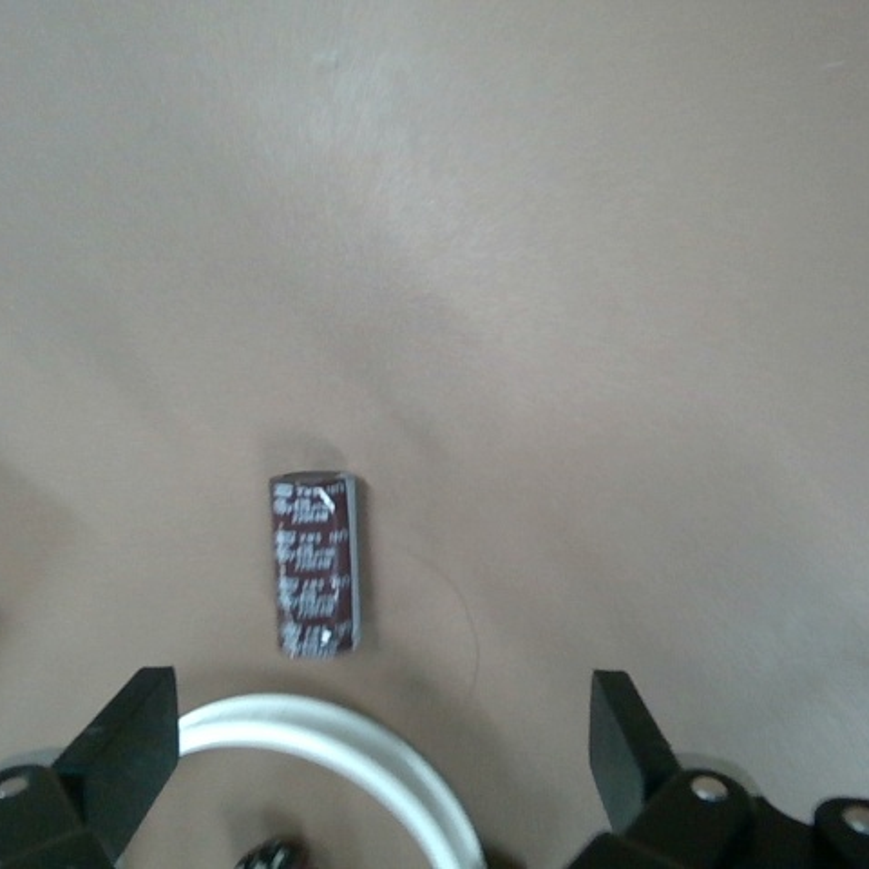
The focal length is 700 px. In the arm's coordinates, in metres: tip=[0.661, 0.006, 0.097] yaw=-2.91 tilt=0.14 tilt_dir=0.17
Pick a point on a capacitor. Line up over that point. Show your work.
Capacitor: at (314, 565)
Spot straight below the gripper: (435, 588)
Error right in the picture ≈ -0.038 m
Error up in the picture ≈ 0.014 m
Picture right, in the arm's axes = (cos(yaw), sin(yaw)) = (cos(-2.91), sin(-2.91)) = (-0.973, -0.230)
Picture up, in the arm's axes = (-sin(yaw), cos(yaw)) = (0.230, -0.973)
Move = error right * picture right + error up * picture up = -0.038 * (-0.973, -0.230) + 0.014 * (0.230, -0.973) = (0.040, -0.005) m
New position = tip + move = (0.661, 0.006) + (0.040, -0.005) = (0.701, 0.001) m
Length of the move = sqrt(0.040^2 + (-0.005)^2) = 0.040 m
Lined up before the move (within 0.02 m)? 0.040 >= 0.02, so no
